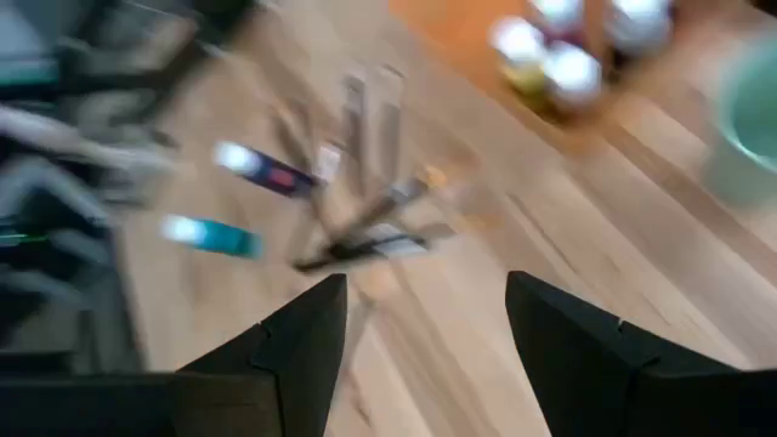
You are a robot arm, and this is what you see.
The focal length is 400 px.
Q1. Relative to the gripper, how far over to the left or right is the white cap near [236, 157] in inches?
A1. 6.6 in to the left.

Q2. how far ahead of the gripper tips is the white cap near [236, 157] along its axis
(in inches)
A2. About 11.2 in.

